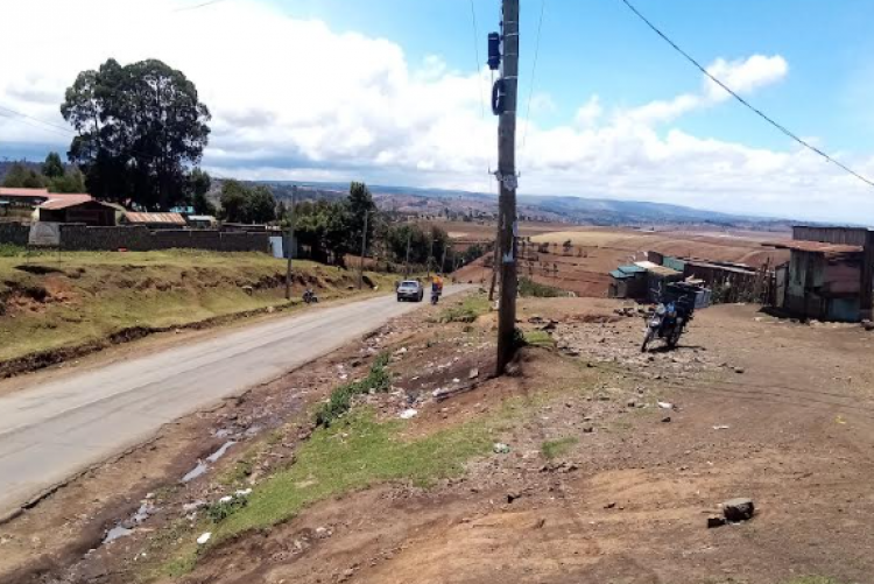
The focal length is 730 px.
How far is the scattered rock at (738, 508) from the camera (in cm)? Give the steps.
Endpoints: (722, 509), (755, 509)
Actual size: about 29.8 cm
Apparent size = 755 - 722 = 33 px
Distance from the camera = focal length * actual size / apparent size = 730 * 29.8 / 33 = 659.2 cm
